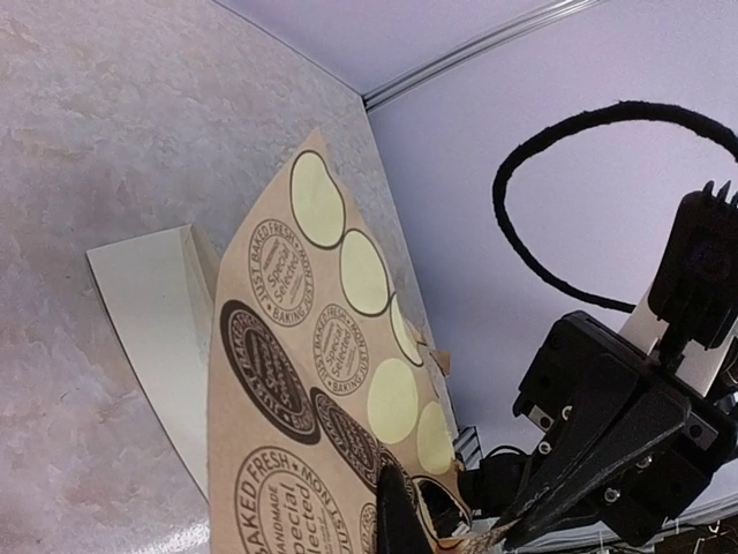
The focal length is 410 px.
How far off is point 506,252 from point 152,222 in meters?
0.605

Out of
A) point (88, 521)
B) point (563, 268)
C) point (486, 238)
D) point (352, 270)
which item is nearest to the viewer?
point (352, 270)

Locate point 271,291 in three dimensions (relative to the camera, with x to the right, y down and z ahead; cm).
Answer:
(-2.1, 0.3, 8.4)

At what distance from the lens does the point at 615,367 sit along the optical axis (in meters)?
0.133

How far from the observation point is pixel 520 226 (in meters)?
0.713

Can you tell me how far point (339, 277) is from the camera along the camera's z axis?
10.8 cm

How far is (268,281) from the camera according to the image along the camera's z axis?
0.277ft

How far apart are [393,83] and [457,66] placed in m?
0.146

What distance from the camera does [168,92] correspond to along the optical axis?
1.177ft

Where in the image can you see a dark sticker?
[445,507]

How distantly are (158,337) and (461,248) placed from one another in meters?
0.605

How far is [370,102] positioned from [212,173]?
0.590m

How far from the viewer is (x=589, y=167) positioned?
646 millimetres

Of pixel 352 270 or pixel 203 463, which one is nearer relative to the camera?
pixel 352 270

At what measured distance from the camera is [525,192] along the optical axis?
710mm

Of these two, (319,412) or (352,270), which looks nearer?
(319,412)

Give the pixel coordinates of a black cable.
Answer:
(544,139)

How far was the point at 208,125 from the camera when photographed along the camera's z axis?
0.398 meters

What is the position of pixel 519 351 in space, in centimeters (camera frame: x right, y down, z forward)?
(27.4, 13.5, 70.8)
